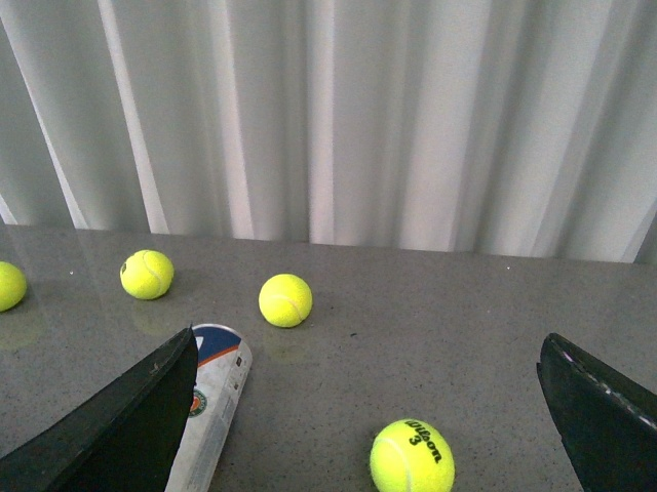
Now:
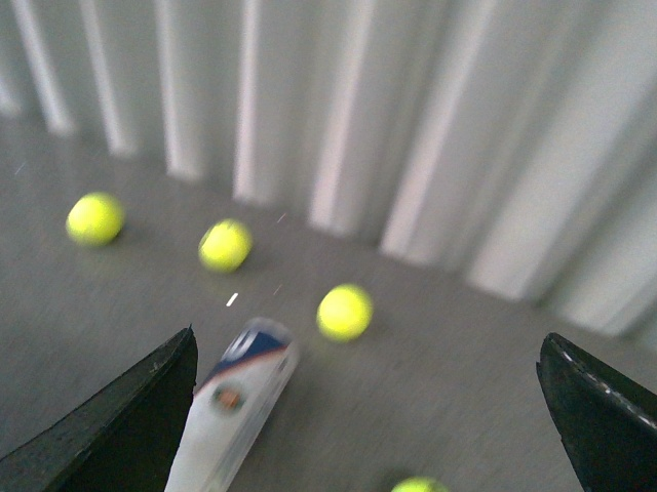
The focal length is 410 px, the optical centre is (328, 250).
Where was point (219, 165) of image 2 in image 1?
[126, 205]
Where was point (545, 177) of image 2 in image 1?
[436, 125]
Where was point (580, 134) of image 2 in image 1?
[452, 76]
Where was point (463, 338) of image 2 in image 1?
[410, 294]
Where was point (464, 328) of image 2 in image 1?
[408, 285]
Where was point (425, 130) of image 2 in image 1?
[316, 110]
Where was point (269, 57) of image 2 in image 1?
[146, 78]
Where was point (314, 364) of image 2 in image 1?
[269, 356]
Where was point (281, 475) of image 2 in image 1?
[259, 469]
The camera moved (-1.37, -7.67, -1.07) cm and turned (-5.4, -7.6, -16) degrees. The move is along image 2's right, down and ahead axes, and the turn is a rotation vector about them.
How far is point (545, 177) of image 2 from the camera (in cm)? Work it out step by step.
In image 1: (436, 125)
Lens distortion: small
Without the rotation = (436, 125) rotated by (5.4, 7.6, 16) degrees = (540, 120)
Shift in y = 120 - 177 = -57 px
Pixels from centre = 120 - 250 = -130 px
Depth = (focal length * move down - pixels from centre * move ahead) / shift = (410 * (-7.67) - (-130) * (-1.07)) / (-57) = (-3144.7 - 139.1) / (-57) = -3283.8 / (-57) = 57.6 cm
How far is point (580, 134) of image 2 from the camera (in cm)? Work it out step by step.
In image 1: (452, 76)
Lens distortion: small
Without the rotation = (452, 76) rotated by (5.4, 7.6, 16) degrees = (575, 71)
Shift in y = 71 - 134 = -63 px
Pixels from centre = 71 - 250 = -179 px
Depth = (focal length * move down - pixels from centre * move ahead) / shift = (410 * (-7.67) - (-179) * (-1.07)) / (-63) = (-3144.7 - 191.53) / (-63) = -3336.23 / (-63) = 53.0 cm
